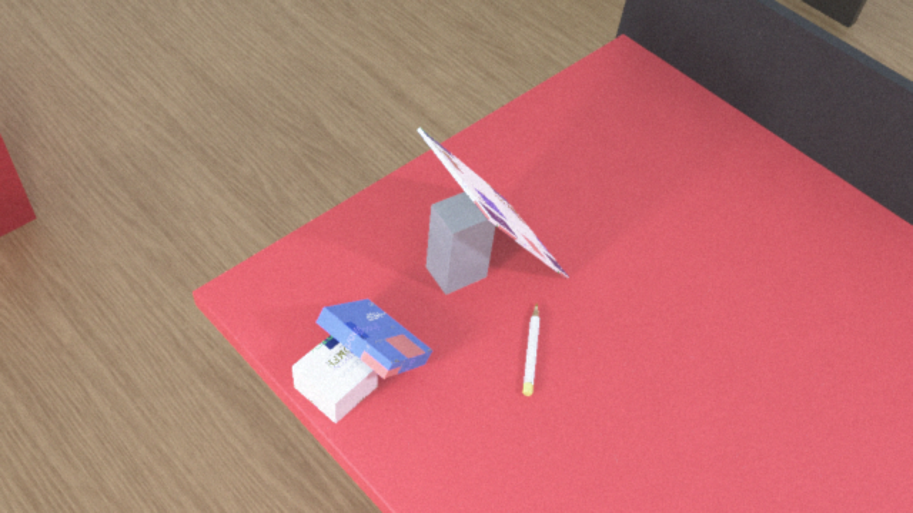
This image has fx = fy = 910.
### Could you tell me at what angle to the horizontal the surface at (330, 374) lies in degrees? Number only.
0

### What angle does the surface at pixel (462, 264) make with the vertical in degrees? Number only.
0

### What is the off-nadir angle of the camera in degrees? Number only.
39

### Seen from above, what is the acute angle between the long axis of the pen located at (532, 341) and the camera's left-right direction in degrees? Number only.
82

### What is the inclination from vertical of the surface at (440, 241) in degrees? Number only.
0

